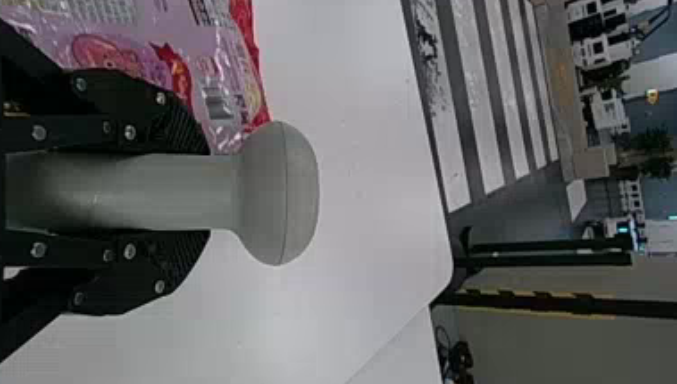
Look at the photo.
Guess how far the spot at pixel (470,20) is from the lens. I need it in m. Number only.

3.28

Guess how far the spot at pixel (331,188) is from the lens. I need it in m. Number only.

0.42

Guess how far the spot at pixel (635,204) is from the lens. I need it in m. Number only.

12.28

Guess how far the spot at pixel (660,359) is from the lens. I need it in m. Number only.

1.80

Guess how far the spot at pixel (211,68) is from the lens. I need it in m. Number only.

0.25

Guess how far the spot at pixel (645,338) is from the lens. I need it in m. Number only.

1.83

